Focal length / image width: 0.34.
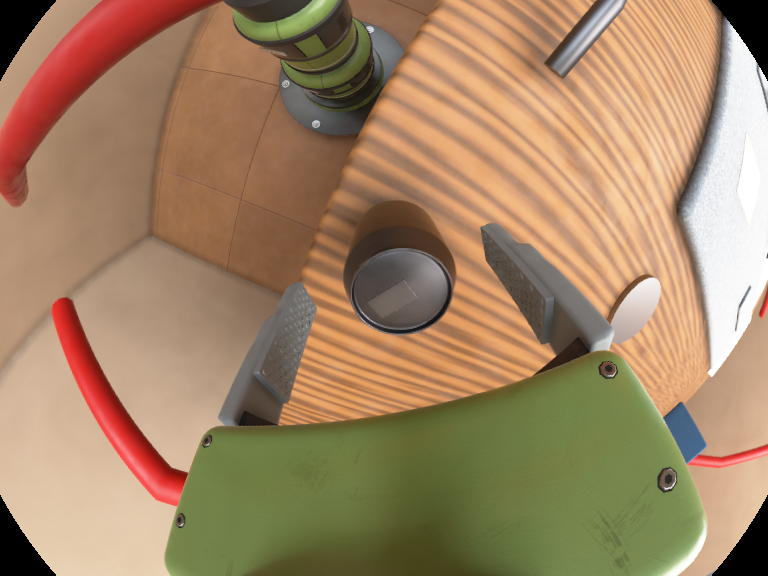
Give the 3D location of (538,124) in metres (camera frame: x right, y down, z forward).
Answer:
(0.125, -0.132, 0.157)

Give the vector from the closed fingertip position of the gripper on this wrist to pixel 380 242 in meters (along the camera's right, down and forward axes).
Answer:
(-0.007, -0.013, -0.017)

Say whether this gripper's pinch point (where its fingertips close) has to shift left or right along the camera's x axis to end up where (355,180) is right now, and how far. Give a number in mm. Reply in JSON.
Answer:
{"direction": "left", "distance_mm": 27}

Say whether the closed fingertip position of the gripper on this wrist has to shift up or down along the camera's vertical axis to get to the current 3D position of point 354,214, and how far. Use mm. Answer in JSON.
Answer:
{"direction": "up", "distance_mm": 49}

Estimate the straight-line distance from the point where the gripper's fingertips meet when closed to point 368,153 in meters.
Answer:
0.10

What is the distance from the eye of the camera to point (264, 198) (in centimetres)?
87.8

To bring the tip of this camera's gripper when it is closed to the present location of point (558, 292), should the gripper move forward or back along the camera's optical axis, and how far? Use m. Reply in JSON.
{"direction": "back", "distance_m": 0.074}

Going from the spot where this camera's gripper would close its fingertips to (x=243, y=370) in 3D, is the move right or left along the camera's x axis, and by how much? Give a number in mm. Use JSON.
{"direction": "left", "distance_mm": 62}

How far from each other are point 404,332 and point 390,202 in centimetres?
9.1

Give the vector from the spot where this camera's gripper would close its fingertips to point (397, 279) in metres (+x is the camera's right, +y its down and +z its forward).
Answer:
(0.002, 0.005, -0.011)

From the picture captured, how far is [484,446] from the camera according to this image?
35mm

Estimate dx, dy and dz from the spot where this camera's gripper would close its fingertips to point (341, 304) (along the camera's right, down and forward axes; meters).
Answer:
(-0.046, 0.026, 0.103)

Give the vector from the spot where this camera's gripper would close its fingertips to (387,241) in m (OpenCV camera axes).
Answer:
(-0.003, -0.013, -0.018)

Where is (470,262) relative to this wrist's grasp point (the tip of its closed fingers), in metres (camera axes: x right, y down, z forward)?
(0.072, -0.013, 0.079)

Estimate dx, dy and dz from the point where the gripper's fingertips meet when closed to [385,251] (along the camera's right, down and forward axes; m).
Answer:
(-0.004, -0.007, -0.023)

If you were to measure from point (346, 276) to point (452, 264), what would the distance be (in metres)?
0.06

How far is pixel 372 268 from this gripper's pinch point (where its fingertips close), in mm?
18

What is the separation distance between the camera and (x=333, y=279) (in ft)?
0.77

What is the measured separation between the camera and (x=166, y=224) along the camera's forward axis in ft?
2.96
